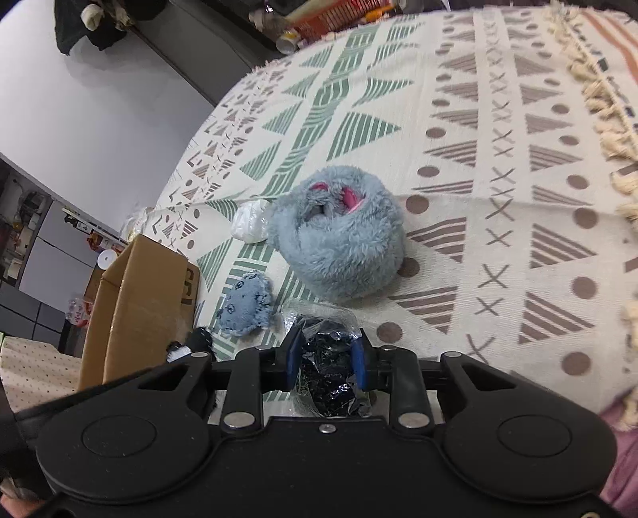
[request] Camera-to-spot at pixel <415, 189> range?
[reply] Close to 22.0 cm.
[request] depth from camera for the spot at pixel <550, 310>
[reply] 13.4 cm, roughly.
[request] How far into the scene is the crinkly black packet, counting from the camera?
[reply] 12.3 cm.
